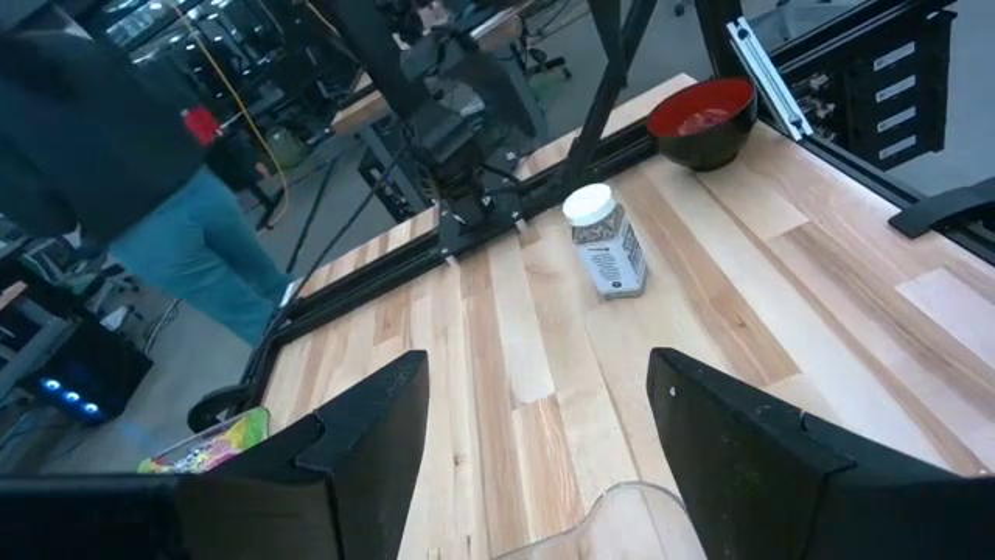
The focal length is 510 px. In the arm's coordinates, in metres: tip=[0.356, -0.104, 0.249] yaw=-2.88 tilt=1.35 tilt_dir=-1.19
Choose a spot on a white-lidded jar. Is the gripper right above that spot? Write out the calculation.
White-lidded jar: at (607, 241)
Spot straight below the gripper: below the image
Error right in the image ≈ 0.005 m
Error up in the image ≈ 0.313 m
Image right, in the arm's axes = (cos(yaw), sin(yaw)) = (cos(-2.88), sin(-2.88)) = (-0.966, -0.259)
Image up, in the arm's axes = (-sin(yaw), cos(yaw)) = (0.259, -0.966)
Move = error right × image right + error up × image up = 0.005 × (-0.966, -0.259) + 0.313 × (0.259, -0.966) = (0.076, -0.304) m
Goal = tip + move = (0.356, -0.104) + (0.076, -0.304) = (0.432, -0.408) m
Distance to move = √(0.076² + (-0.304)²) = 0.313 m
Lined up (within 0.02 m)? 0.313 ≥ 0.02, so no
